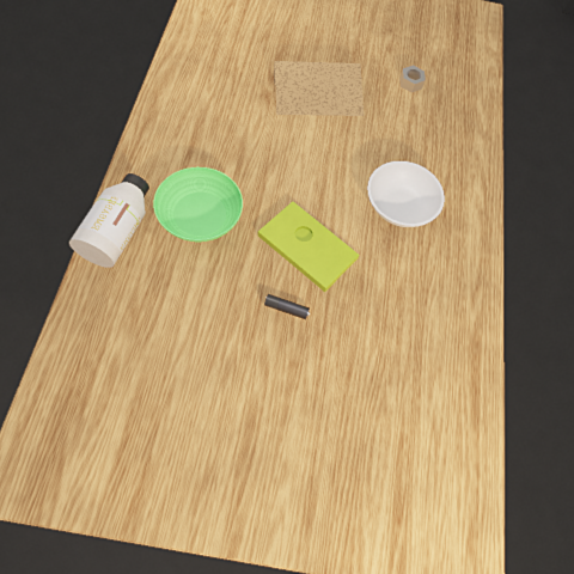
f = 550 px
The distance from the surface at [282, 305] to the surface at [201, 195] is 18.1 centimetres.
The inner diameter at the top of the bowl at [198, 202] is 10.0 centimetres.
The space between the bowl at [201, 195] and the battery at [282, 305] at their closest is 8.7 centimetres.
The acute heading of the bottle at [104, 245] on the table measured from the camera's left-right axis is 69°.
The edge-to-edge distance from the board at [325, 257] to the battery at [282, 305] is 3.1 centimetres.
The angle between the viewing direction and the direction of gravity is 26°.
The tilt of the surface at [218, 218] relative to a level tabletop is 2°.
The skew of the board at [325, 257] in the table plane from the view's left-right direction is 42°.
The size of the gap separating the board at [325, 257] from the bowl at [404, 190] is 5.5 centimetres.
